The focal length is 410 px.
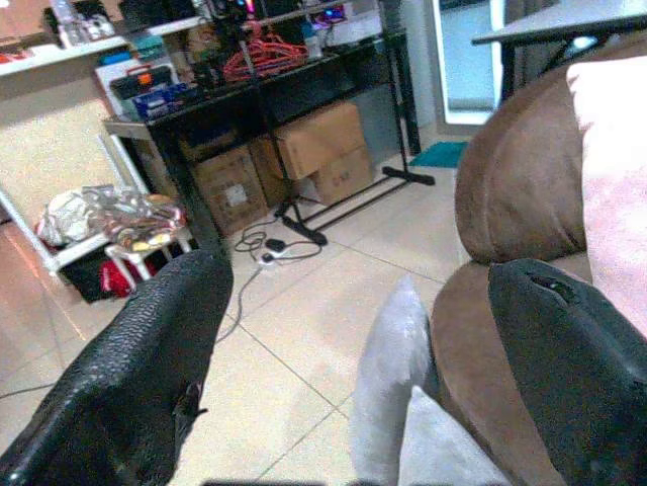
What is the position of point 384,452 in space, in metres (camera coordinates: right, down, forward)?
(0.105, 0.388, 0.759)

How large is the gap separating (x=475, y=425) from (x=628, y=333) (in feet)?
1.870

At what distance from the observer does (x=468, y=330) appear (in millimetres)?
651

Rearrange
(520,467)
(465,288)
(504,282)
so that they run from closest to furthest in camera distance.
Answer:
(504,282) → (520,467) → (465,288)

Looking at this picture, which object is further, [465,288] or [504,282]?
[465,288]

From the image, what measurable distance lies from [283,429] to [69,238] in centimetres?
136.8

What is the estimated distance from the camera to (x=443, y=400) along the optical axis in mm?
646

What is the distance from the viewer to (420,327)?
28.43 inches

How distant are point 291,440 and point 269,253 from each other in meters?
0.850

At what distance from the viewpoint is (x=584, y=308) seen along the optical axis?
7.0 centimetres

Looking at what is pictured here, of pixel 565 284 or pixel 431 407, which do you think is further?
pixel 431 407

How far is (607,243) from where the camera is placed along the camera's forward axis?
374 mm

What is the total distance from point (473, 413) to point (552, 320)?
22.08 inches

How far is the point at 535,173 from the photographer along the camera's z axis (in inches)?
27.61

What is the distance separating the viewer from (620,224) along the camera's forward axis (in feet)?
1.194

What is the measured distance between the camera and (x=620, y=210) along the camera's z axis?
364 mm

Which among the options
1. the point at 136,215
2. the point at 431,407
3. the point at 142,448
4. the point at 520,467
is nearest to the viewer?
the point at 142,448

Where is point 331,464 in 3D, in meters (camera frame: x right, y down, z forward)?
(0.007, 0.505, 0.933)

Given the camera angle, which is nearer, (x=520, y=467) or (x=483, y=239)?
(x=520, y=467)

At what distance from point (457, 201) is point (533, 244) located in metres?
0.153

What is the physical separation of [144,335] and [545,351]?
0.071 m

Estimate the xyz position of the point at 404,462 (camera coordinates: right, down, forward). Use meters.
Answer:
(0.106, 0.303, 0.565)

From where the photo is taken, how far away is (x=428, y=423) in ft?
1.847
